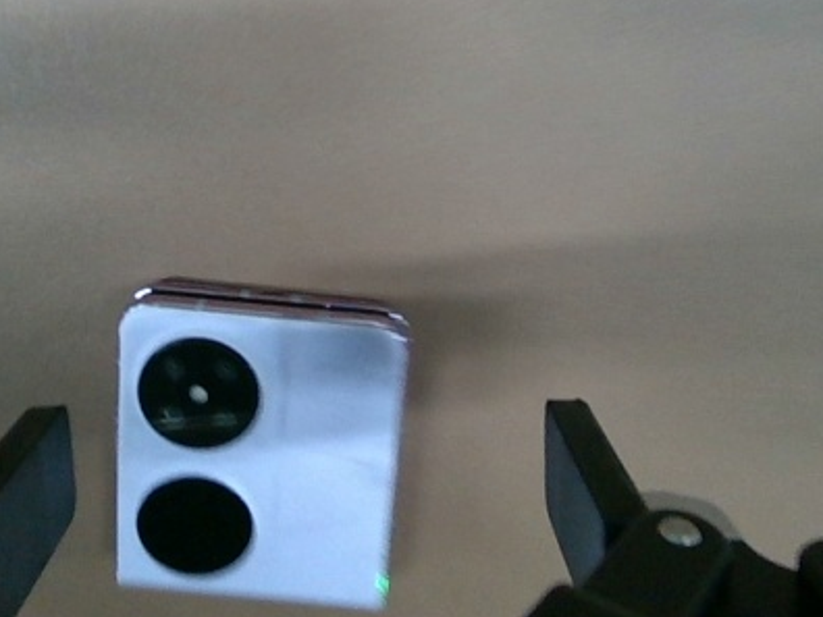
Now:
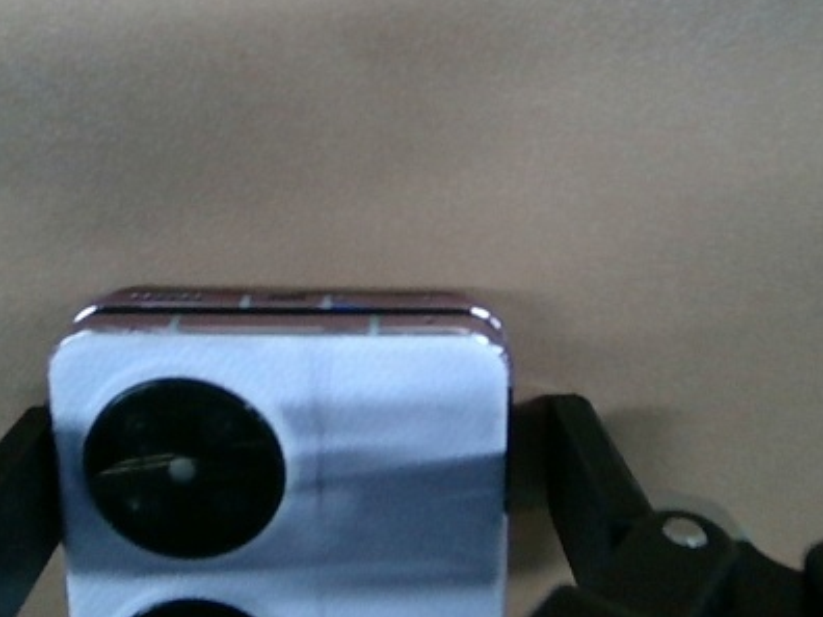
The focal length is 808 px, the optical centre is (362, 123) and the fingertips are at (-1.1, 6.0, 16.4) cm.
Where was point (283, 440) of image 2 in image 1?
[262, 383]
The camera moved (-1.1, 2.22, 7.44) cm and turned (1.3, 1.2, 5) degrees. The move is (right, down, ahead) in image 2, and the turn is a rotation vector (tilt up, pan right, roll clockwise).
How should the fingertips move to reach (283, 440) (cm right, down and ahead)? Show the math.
In image 1: (262, 383)
Lens distortion: small, but the shift is too small to rely on once the turn is undone
Estimated depth ~ 12.7 cm
Right of the camera = (x - centre x) * depth / focal length = (283 - 362) * 12.7 / 808 = -1.2 cm
Down from the camera = (y - centre y) * depth / focal length = (440 - 123) * 12.7 / 808 = 5.0 cm
From the fingertips = (right, down, depth) - fingertips = (-1.2, 5.0, 12.7) - (-1.1, 6.0, 16.4) = (-0.1, -1.0, -3.7) cm
Is that point where the fingertips would close? maybe
